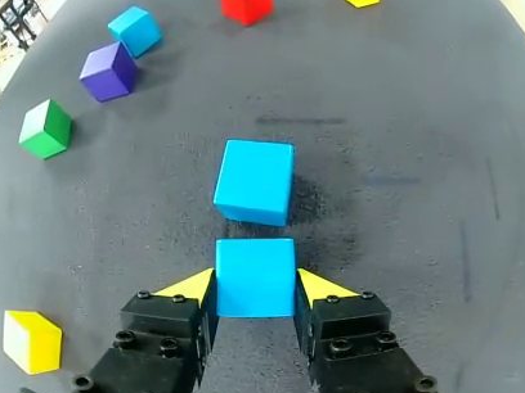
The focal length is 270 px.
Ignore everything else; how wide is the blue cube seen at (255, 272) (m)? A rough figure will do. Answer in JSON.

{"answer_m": 0.03}

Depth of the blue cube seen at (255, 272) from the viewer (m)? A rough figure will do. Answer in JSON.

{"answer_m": 0.10}

